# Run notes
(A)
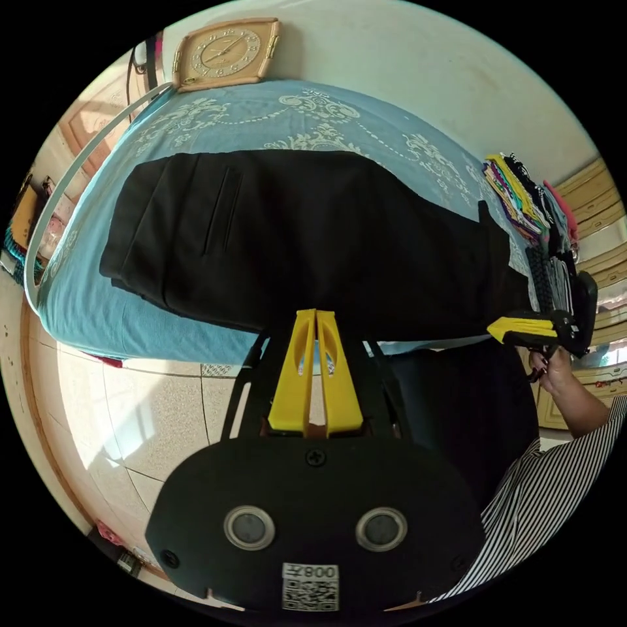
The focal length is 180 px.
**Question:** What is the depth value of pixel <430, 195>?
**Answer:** about 19.2 in

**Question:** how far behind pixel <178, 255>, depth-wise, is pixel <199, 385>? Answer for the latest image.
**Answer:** about 32.3 in

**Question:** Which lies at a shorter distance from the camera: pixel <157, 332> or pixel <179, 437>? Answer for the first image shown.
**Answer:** pixel <157, 332>

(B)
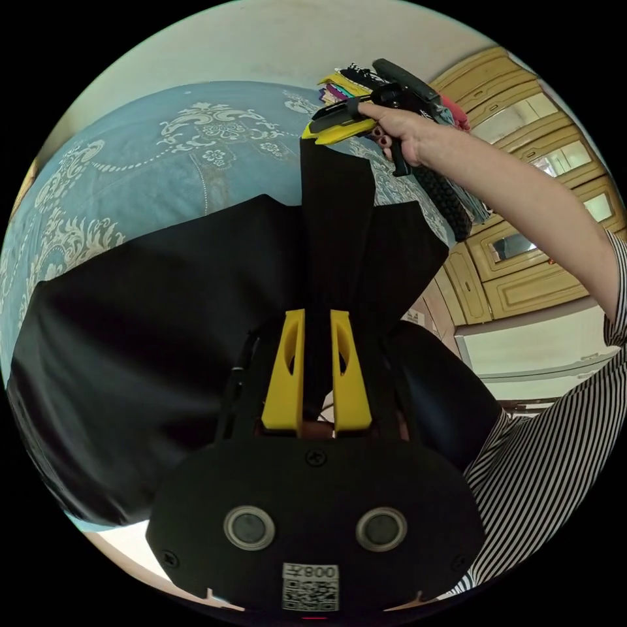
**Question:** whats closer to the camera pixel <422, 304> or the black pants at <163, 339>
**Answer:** the black pants at <163, 339>

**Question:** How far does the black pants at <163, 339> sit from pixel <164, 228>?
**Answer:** about 7.7 in

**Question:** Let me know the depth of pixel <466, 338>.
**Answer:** about 84.4 in

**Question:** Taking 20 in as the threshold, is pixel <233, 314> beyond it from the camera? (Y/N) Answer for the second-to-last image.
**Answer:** N

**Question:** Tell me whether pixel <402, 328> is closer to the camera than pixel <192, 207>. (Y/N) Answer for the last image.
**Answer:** N

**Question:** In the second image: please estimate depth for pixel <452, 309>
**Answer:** about 90.7 in

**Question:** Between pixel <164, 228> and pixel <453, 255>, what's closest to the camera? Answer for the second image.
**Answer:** pixel <164, 228>

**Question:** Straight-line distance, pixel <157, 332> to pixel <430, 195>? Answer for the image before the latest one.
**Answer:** about 33.8 in

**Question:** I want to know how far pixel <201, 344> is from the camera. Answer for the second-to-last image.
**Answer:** about 10.4 in

